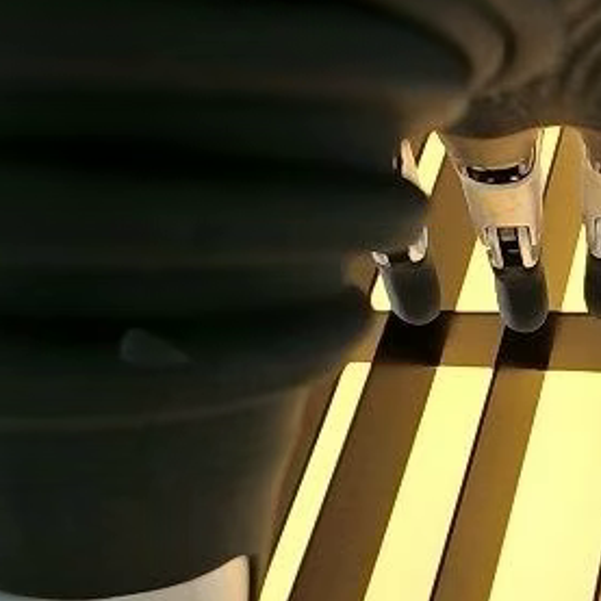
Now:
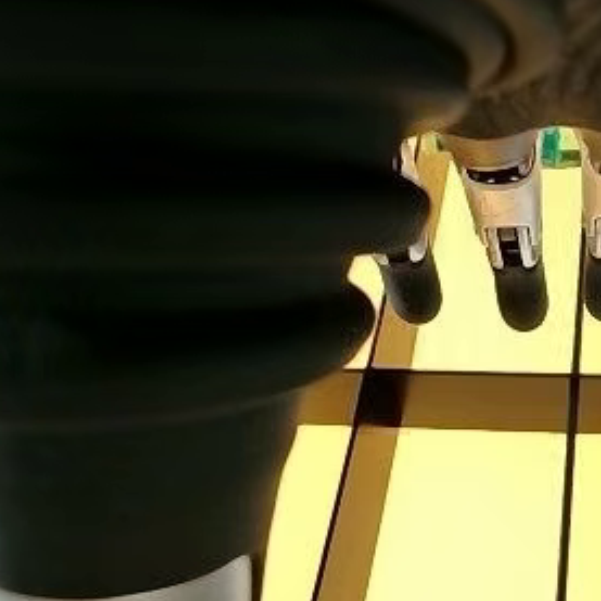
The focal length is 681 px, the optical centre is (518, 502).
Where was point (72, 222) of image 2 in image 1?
on the gripper
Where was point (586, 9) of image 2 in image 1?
on the gripper
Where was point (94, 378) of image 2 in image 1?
on the gripper
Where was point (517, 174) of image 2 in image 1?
on the gripper
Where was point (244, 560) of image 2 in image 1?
on the gripper
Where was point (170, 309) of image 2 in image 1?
on the gripper
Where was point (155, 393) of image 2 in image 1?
on the gripper
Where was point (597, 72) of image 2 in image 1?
on the gripper
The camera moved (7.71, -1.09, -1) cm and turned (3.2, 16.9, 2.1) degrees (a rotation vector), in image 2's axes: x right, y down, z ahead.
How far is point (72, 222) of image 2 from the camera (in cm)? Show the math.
In image 1: it moves with the camera, so can't triangulate
Depth ≈ 4.7 cm
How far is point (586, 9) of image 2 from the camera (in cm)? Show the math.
In image 1: it moves with the camera, so can't triangulate
Depth ≈ 7.2 cm
